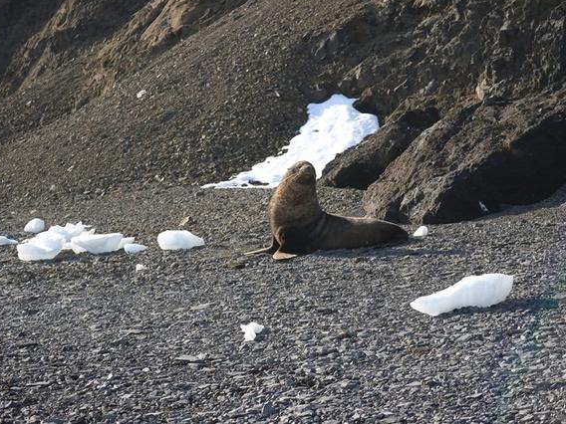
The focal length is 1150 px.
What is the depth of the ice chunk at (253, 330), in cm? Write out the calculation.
Edge pixels: (241, 332), (264, 326)
True span ≈ 18.1 cm
Span in the image = sqrt((264 - 241)^2 + (332 - 326)^2) = 24 px
Distance from the camera = focal length * true span / span in the image = 1150 * 18.1 / 24 = 867.3 cm
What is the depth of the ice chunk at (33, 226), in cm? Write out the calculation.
Edge pixels: (24, 226), (45, 226)
True span ≈ 34.2 cm
Span in the image = 45 - 24 = 21 px
Distance from the camera = focal length * true span / span in the image = 1150 * 34.2 / 21 = 1872.9 cm
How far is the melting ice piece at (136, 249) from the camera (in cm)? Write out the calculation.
Edge pixels: (123, 248), (147, 247)
True span ≈ 30.7 cm
Span in the image = sqrt((147 - 123)^2 + (248 - 247)^2) = 24 px
Distance from the camera = focal length * true span / span in the image = 1150 * 30.7 / 24 = 1471.0 cm
